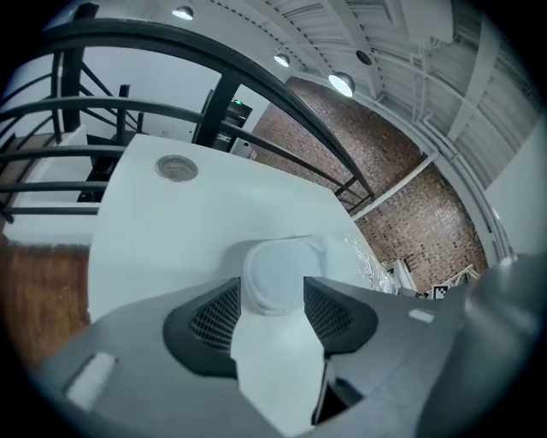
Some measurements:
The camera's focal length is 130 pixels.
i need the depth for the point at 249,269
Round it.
About 6 in
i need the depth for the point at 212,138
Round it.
About 15 in
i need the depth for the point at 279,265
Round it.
About 7 in
